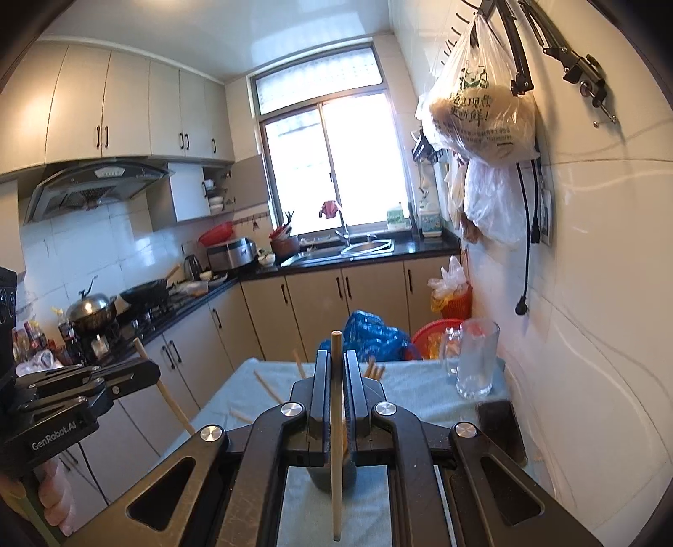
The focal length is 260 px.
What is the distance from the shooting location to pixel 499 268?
0.749 m

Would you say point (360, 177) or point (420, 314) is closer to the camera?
point (420, 314)

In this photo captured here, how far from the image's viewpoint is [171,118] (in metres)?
1.199

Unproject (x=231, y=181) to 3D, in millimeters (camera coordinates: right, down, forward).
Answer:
(-889, -974, 2030)

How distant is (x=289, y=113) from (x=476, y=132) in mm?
2030

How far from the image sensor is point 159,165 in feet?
4.200

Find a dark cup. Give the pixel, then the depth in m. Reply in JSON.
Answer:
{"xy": [324, 480], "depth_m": 0.310}

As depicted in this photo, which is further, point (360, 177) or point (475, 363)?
point (360, 177)

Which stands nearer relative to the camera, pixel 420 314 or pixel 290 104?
pixel 420 314

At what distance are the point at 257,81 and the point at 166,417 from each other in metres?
2.734

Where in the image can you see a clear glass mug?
(475, 362)

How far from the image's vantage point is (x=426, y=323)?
4.986 ft

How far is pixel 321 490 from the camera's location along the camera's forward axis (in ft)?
1.072

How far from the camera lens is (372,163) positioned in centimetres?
186.3

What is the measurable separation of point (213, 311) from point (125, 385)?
1.444 m

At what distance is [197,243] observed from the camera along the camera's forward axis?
6.529 feet

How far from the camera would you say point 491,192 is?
53.4 centimetres

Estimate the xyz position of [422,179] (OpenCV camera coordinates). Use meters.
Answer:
(0.624, -0.770, 1.604)

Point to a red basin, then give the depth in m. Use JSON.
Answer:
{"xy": [431, 329], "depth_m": 0.966}

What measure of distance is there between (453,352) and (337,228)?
5.612ft
